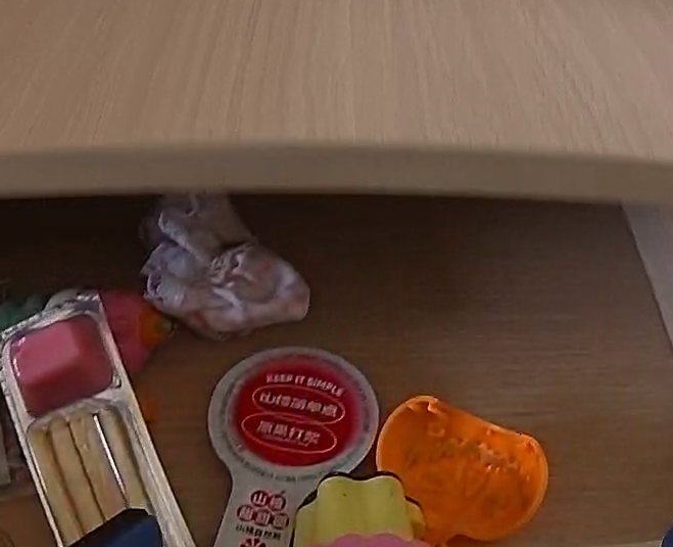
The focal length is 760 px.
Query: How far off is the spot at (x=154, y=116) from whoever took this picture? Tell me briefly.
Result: Looks like 10.1 inches.
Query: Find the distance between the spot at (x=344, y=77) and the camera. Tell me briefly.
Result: Somewhere near 10.8 inches.
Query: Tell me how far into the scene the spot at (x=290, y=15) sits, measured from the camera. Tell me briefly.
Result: Maybe 12.0 inches.
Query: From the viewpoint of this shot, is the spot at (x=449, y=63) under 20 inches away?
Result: Yep
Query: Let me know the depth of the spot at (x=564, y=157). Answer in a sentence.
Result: The depth is 9.7 inches.
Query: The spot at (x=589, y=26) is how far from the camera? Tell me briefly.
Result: Roughly 12.1 inches from the viewpoint.
